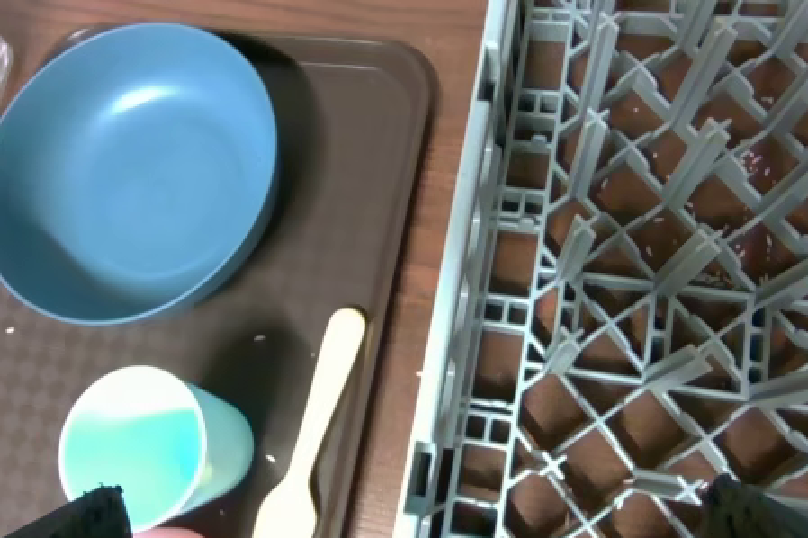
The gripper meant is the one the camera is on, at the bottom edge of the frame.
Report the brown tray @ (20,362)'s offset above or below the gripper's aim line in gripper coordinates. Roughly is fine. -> It's 12 centimetres down.
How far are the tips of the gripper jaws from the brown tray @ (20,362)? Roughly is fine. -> Around 39 centimetres, I'd say.
